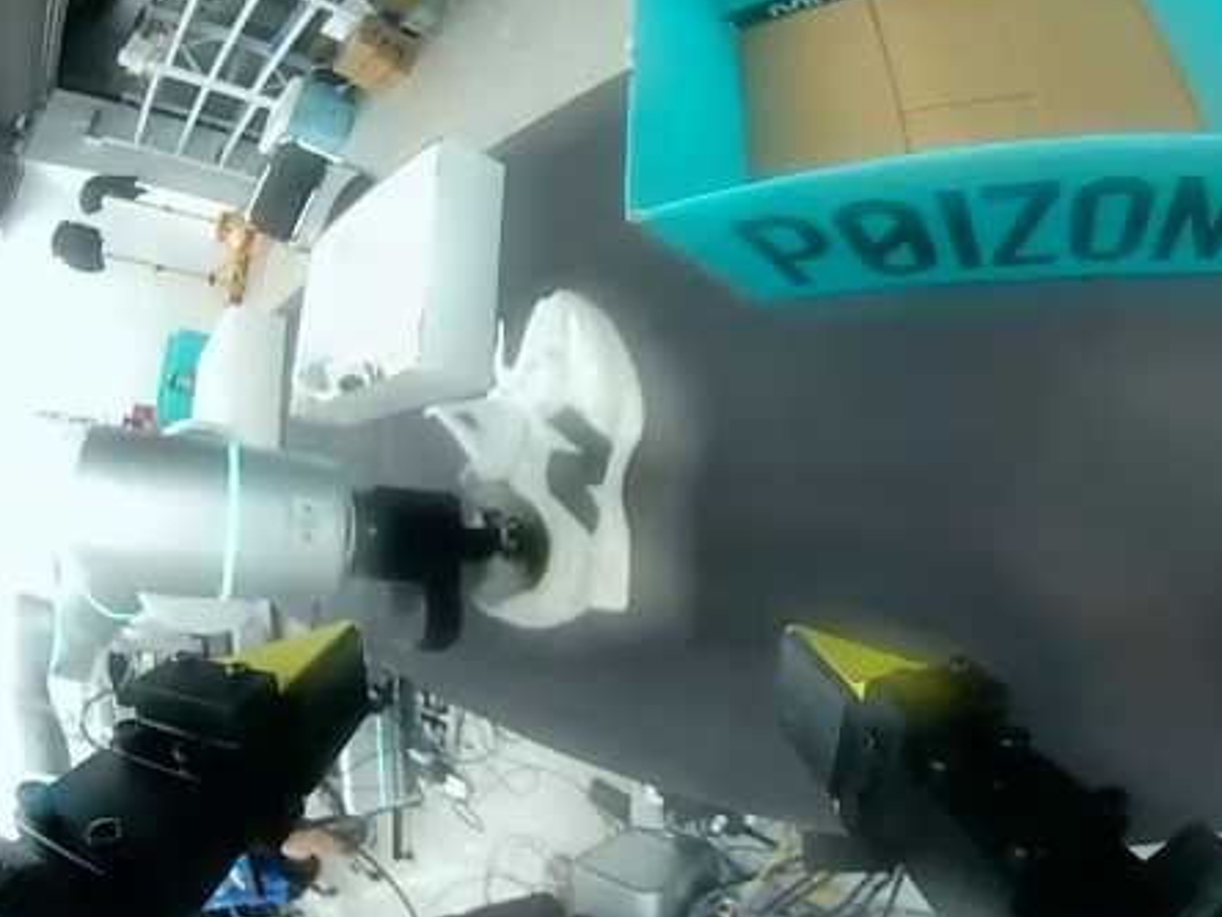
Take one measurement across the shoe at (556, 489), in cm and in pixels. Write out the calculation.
Actual span ~ 22.9 cm
Opposite edges: (520, 345), (586, 609)
Span in the image = sqrt((586 - 520)**2 + (609 - 345)**2) = 272 px
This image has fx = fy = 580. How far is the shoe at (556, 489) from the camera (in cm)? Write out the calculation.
Depth = focal length * actual span / span in the image = 580 * 22.9 / 272 = 48.8 cm
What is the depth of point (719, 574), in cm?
42.1
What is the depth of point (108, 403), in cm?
324.6
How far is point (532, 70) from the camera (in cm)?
197.9
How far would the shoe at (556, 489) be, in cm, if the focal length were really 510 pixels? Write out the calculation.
Depth = focal length * actual span / span in the image = 510 * 22.9 / 272 = 42.9 cm
